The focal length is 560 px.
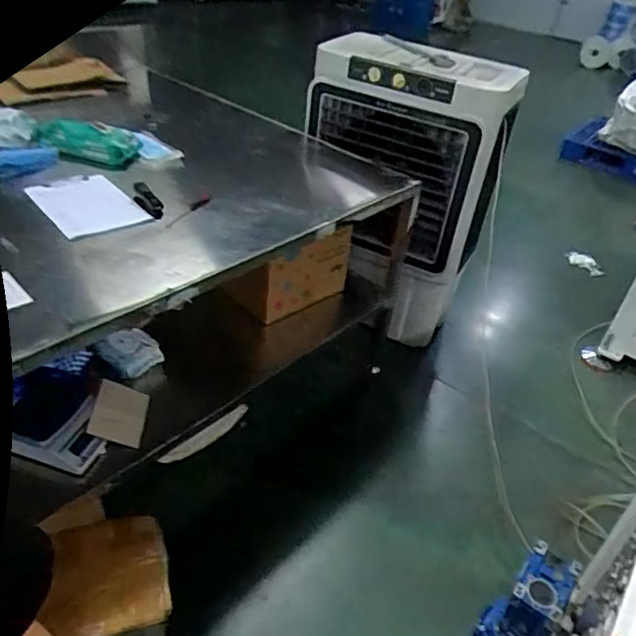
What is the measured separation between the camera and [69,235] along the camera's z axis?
120.1cm

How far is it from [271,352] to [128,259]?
69.9cm

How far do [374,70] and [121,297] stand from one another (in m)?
1.138

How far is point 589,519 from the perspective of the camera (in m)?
1.708

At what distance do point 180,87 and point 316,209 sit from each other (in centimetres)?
91.4

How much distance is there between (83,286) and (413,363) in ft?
4.460

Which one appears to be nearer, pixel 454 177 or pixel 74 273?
pixel 74 273

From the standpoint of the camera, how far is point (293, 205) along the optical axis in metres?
1.440

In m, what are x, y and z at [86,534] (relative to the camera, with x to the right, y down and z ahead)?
(-0.518, 0.484, 1.246)

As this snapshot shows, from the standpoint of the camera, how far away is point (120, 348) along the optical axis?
4.716 ft

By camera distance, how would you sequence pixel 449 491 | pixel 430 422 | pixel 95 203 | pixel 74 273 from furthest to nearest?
pixel 430 422 > pixel 449 491 > pixel 95 203 > pixel 74 273

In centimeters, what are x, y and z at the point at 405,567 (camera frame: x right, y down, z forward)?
(24.2, 69.2, 154.6)

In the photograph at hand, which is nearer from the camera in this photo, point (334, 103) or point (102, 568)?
point (102, 568)

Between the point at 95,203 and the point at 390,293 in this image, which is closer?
the point at 95,203

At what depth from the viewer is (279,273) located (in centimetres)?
166.9

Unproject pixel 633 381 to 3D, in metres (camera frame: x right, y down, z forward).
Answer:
(1.234, 0.247, 2.182)

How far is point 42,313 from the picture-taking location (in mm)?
1018

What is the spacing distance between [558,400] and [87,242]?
5.996 feet

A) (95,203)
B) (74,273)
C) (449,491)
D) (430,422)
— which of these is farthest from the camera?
(430,422)

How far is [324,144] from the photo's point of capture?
1.864 m

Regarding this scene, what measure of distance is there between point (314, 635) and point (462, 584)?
418mm

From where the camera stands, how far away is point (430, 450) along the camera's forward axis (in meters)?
1.954

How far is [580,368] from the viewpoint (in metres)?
2.407
